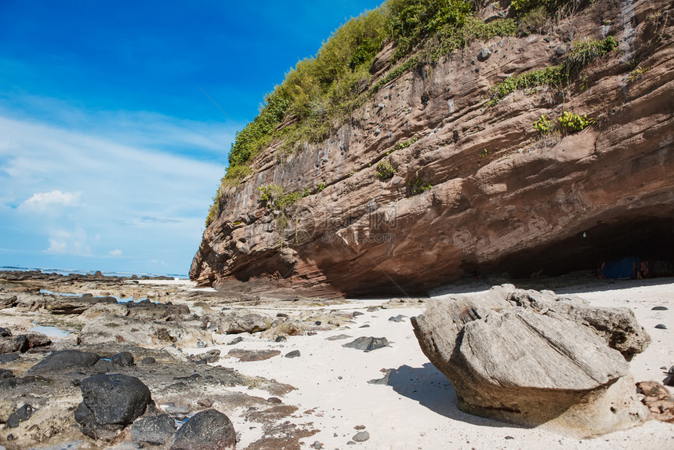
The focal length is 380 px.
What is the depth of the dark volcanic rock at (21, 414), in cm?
431.2
